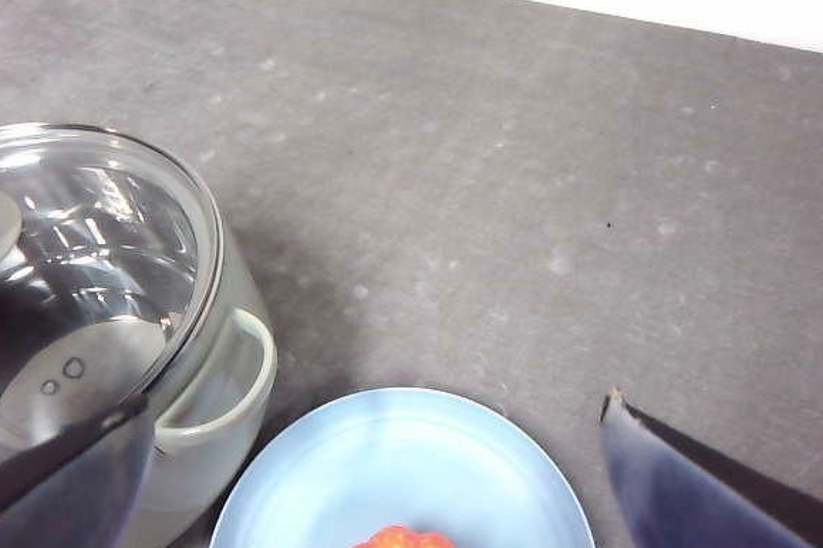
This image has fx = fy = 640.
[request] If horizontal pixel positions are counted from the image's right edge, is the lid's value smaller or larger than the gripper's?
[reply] Larger
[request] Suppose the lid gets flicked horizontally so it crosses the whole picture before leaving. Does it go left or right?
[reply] Right
